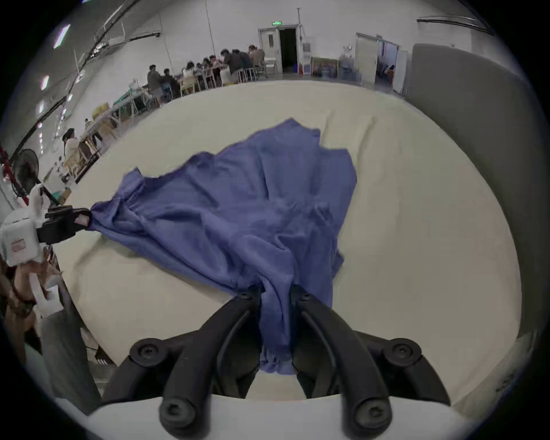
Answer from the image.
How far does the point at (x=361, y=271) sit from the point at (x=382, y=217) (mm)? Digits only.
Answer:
86
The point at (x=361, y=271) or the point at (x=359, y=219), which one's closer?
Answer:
point at (x=361, y=271)
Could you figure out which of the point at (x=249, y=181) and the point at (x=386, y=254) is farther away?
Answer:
point at (x=249, y=181)
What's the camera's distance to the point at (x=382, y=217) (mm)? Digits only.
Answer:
189
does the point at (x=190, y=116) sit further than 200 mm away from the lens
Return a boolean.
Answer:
true
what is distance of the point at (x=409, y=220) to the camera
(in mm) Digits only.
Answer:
180
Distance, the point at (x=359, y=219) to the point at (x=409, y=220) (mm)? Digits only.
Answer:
83
